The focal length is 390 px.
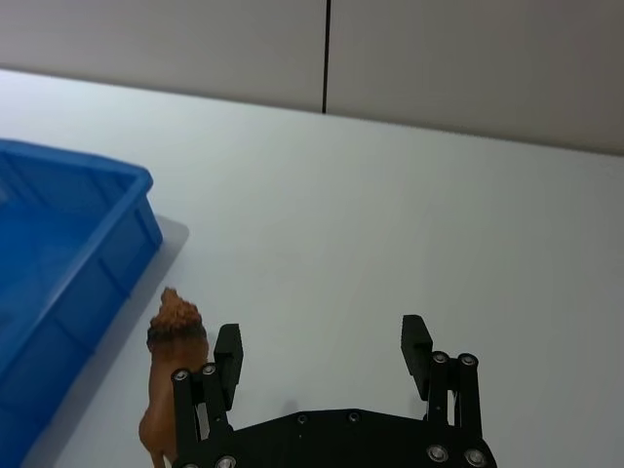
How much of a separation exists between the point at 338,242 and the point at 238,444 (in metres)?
0.24

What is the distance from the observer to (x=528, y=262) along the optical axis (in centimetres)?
32.7

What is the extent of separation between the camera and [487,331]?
0.29 m

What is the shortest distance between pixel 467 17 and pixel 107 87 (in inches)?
16.29

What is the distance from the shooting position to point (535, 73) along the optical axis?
1.219 feet

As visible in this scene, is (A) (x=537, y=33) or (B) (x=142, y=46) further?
(B) (x=142, y=46)

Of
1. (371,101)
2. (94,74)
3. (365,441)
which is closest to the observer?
(365,441)

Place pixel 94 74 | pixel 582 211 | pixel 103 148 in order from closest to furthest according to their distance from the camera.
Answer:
pixel 582 211 → pixel 103 148 → pixel 94 74

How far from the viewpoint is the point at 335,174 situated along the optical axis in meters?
0.39

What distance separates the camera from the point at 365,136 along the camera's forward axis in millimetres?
422

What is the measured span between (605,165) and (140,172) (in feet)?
1.49

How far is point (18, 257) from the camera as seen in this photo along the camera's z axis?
313mm

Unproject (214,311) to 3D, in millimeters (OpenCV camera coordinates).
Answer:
(-73, 59, 294)

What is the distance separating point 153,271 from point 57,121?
25.6 cm

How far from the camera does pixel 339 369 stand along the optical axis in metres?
0.27

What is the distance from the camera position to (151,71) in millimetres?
468

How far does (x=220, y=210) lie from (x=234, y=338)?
210 mm

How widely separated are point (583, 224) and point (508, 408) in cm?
20.1

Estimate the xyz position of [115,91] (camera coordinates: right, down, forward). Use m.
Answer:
(-0.238, -0.175, 0.466)

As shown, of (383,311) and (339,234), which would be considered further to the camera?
(339,234)

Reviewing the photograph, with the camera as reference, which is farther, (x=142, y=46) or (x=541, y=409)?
(x=142, y=46)

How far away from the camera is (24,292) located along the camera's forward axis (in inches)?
11.58

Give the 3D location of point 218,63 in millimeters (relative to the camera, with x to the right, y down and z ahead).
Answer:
(-106, -199, 445)
